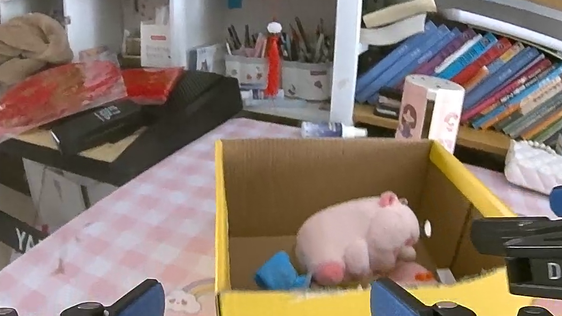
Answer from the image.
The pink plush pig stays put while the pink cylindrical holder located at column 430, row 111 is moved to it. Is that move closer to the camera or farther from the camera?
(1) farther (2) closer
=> (2)
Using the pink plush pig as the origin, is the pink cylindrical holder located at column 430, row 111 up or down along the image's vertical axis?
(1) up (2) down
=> (1)
